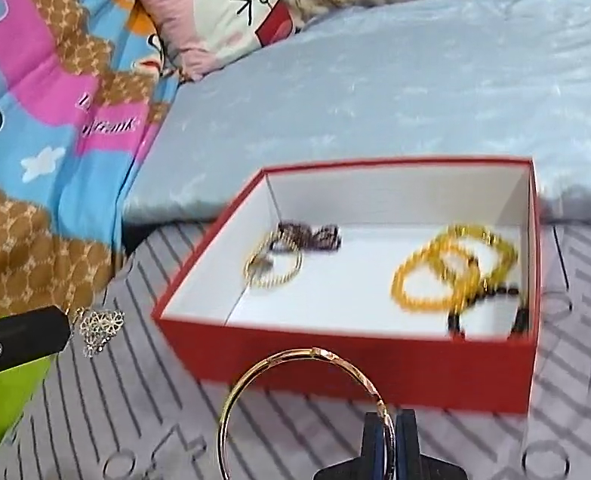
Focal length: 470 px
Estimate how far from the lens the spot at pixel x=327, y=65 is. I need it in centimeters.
~74.0 cm

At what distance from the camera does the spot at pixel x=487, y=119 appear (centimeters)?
~45.0 cm

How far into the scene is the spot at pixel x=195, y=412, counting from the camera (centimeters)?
~29.9 cm

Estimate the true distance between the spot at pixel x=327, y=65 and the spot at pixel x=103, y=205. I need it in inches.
~16.7 in

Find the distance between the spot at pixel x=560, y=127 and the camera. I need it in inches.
~16.0 in

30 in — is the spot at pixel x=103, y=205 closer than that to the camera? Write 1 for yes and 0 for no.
1

